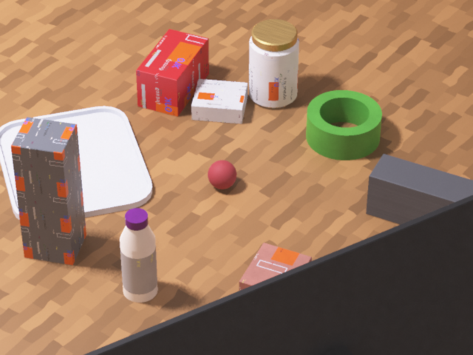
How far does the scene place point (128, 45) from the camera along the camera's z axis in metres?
2.418

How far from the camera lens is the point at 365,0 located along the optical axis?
99.45 inches

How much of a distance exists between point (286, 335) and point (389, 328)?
0.143 meters

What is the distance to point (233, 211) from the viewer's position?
2.095m

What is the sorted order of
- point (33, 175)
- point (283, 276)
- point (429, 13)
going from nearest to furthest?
point (283, 276), point (33, 175), point (429, 13)

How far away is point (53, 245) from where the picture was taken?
1990 millimetres

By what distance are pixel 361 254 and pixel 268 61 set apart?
0.826 meters

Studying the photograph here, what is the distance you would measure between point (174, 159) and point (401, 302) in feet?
2.404

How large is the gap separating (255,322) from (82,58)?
1067mm

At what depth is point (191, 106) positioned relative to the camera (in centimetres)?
224.5

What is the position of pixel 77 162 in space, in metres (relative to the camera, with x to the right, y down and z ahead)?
(-0.215, -0.020, 1.954)

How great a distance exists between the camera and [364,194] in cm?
212.7

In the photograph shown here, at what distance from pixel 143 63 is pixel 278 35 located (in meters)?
0.218

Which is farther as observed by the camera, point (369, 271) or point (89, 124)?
point (89, 124)

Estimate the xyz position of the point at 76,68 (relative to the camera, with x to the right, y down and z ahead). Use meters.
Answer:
(-0.262, -0.179, 2.367)

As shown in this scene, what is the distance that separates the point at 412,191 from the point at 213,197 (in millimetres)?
297

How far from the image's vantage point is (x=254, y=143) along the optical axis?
7.278 ft

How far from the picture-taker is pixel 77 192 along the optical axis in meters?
1.979

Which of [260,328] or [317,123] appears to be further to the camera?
[317,123]

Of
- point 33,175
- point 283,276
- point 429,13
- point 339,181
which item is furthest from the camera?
point 429,13

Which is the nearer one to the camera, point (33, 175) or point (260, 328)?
point (260, 328)

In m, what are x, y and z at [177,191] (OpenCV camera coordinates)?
(-0.088, 0.020, 2.130)

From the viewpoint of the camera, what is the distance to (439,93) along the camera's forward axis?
2318 mm
